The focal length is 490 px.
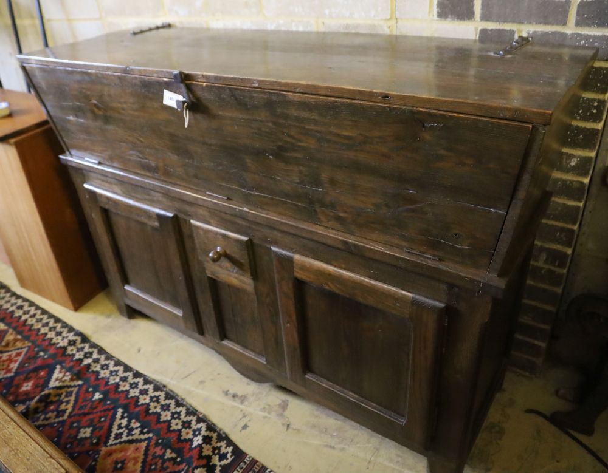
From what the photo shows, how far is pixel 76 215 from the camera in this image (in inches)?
77.1

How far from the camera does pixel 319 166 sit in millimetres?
1034

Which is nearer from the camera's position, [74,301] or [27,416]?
[27,416]

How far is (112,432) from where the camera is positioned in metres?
1.52

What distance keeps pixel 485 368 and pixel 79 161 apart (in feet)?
4.49

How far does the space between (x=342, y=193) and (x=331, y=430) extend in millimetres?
822

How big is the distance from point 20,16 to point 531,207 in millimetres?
2378

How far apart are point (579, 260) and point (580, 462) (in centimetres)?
57

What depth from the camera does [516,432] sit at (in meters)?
1.46

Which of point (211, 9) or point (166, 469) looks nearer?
point (166, 469)

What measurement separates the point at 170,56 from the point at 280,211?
1.70ft

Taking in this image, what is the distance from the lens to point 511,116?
0.77m

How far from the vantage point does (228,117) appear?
1.11 metres

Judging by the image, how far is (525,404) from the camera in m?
1.54

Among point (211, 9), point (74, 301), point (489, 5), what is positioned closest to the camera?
point (489, 5)

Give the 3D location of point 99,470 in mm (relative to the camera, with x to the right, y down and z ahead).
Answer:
(-594, 681, 1418)

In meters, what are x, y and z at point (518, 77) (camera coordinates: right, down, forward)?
(0.40, -0.29, 0.90)

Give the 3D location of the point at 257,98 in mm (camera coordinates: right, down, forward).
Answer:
(-98, -292, 1030)

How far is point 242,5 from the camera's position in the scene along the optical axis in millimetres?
1586

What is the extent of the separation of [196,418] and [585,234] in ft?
4.25

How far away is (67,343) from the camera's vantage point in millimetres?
1878

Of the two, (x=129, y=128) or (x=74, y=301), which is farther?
(x=74, y=301)

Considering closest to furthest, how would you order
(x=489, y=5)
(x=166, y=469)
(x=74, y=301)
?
(x=489, y=5) < (x=166, y=469) < (x=74, y=301)
